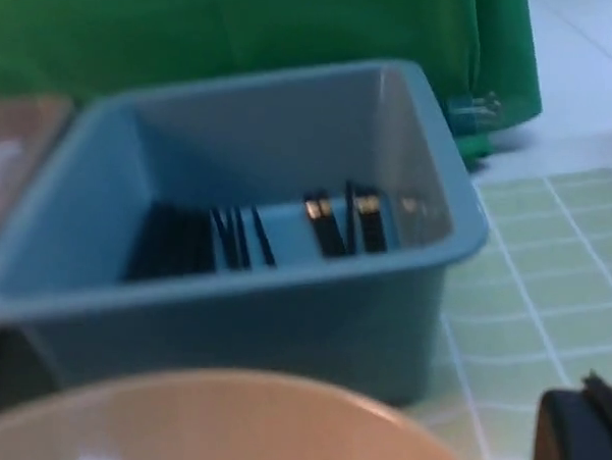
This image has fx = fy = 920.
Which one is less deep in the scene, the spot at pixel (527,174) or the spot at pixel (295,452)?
the spot at pixel (295,452)

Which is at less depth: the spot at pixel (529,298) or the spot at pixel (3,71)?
the spot at pixel (529,298)

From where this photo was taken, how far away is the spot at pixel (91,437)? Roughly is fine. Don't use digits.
thirty-two centimetres

